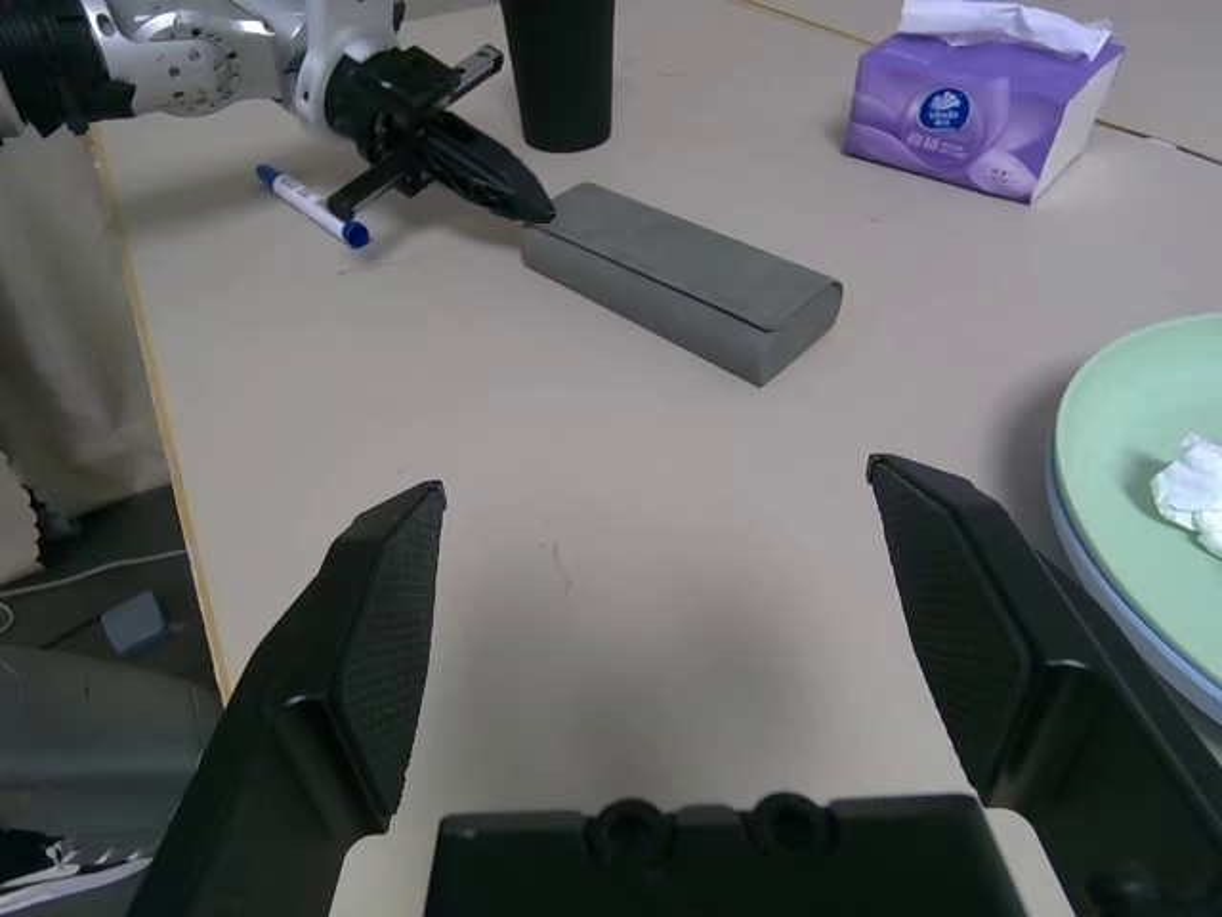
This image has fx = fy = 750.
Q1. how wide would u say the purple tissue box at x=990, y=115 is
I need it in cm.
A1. 7.8 cm.

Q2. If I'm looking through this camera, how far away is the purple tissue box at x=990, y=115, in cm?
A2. 40.8 cm.

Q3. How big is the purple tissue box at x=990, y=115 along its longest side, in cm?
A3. 13.4 cm.

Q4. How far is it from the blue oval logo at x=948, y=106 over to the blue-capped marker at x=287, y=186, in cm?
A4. 39.1 cm.

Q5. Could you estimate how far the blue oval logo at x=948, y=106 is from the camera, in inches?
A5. 16.5 in.

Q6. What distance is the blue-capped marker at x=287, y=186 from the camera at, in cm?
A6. 45.7 cm.

